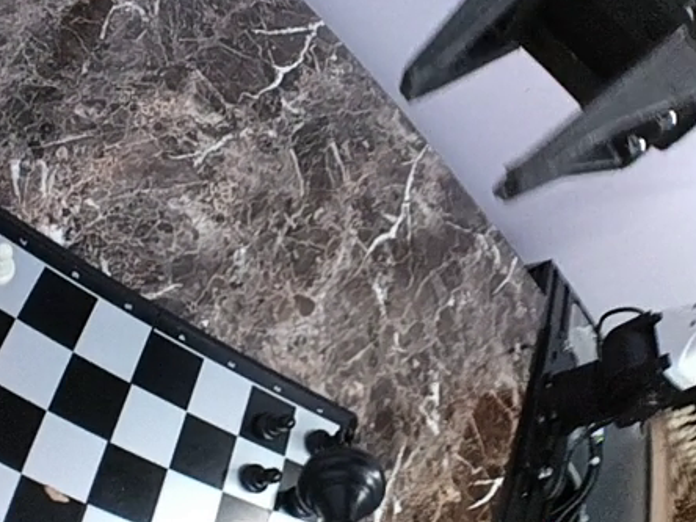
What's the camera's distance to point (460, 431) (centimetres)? ~41.9cm
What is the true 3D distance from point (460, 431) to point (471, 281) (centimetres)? ~15.9cm
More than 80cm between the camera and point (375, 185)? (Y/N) N
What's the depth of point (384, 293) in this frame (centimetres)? ~42.3cm
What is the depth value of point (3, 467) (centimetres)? ~18.4cm
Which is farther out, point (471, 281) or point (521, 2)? point (471, 281)
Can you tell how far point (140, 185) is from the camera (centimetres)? ~30.9cm
